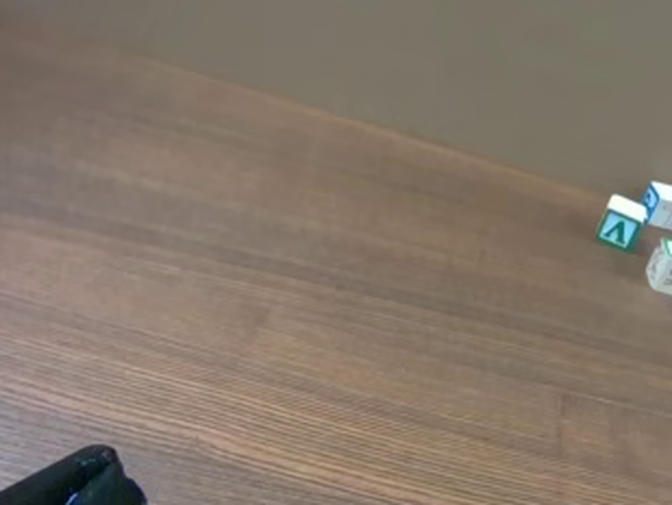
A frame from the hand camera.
Tell me the distance from the viewpoint to the surface at <214, 188>. Measure in mm.
=> 490 millimetres.
Depth to the surface at <268, 395>, please. Measure in mm.
=> 346 millimetres.
Of the surface at <653, 425> and the surface at <103, 112>, is the latter farther from the camera?
=> Yep.
